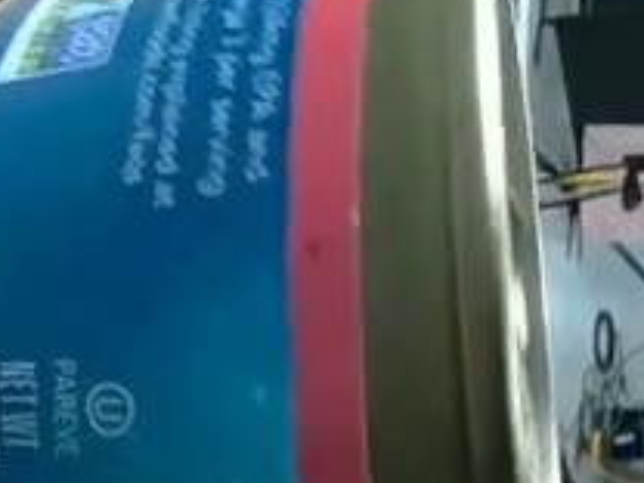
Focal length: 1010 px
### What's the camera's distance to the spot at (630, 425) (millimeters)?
around 4467mm

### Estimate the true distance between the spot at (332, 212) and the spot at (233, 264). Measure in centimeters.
around 0.7cm

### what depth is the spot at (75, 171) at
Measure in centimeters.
around 6.9cm

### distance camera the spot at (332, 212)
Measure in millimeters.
around 63mm

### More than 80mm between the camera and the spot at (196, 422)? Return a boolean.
false

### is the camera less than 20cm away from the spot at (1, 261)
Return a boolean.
true

